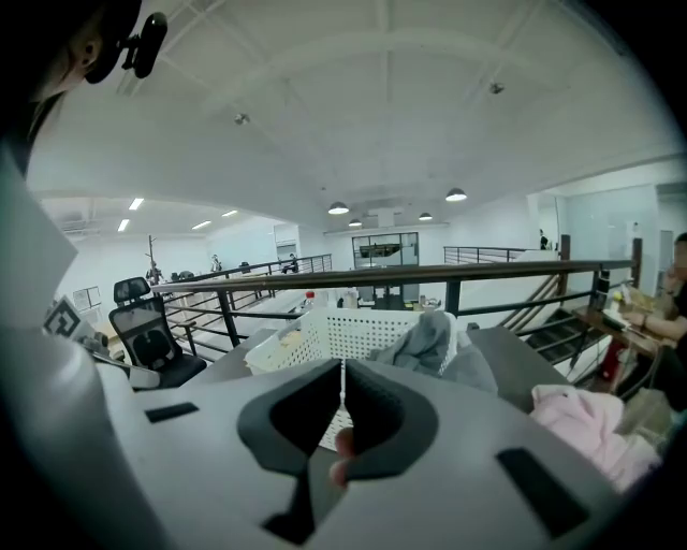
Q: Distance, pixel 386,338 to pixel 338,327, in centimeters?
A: 13.3 cm
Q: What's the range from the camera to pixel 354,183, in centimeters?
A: 433.6 cm
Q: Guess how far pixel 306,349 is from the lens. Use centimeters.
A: 37.9 cm
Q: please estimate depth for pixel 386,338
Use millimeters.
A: 390 mm
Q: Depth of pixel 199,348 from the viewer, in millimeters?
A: 1208 mm
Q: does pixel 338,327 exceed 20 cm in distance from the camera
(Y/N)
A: Y
